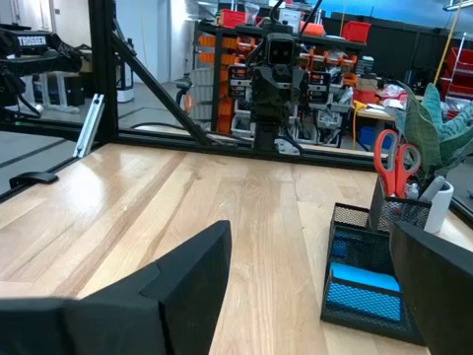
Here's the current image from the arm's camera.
- What distance is the red-handled scissors seen at (402,154) from the robot's fingertips?
a) 54 centimeters
b) 37 centimeters
- b)
- gap between jaw tips and the organizer seen at (366,306)?
a) 16 centimeters
b) 62 centimeters
c) 25 centimeters
d) 39 centimeters
- c)
